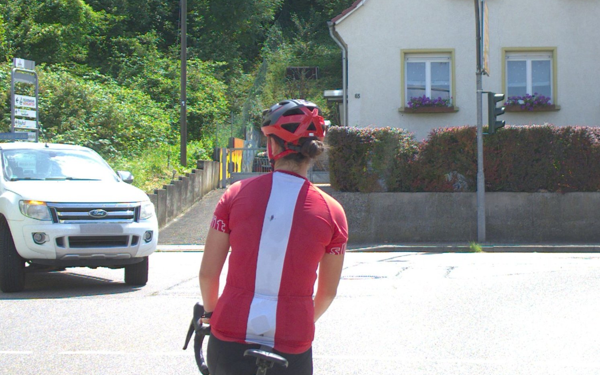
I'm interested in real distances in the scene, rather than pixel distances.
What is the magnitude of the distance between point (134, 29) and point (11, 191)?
3632 centimetres

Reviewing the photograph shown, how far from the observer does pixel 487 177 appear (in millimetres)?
29632

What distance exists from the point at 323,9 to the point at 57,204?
49926 mm

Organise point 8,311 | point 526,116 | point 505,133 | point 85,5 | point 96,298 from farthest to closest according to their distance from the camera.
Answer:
point 85,5
point 526,116
point 505,133
point 96,298
point 8,311

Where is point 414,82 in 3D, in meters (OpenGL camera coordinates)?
(2.91, 2.66, -34.99)

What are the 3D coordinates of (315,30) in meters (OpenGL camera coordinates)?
(0.67, 6.81, -59.99)

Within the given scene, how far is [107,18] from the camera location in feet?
150

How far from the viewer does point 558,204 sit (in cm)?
2934

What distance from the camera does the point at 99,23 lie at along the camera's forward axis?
1781 inches

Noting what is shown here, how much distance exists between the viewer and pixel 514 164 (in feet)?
96.4

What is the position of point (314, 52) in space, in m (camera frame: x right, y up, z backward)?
(0.64, 5.95, -60.80)

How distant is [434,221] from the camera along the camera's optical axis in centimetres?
2961

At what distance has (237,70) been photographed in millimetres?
52526

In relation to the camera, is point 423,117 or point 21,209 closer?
point 21,209

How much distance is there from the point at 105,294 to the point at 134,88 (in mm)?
29010

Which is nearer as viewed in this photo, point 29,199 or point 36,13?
point 29,199

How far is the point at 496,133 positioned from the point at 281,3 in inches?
1104

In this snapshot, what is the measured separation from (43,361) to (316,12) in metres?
55.5

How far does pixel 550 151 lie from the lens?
29.5 meters

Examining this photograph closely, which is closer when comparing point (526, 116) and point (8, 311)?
point (8, 311)

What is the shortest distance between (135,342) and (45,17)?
110 feet

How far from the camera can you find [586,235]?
29.2 m

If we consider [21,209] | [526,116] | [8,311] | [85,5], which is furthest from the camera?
[85,5]
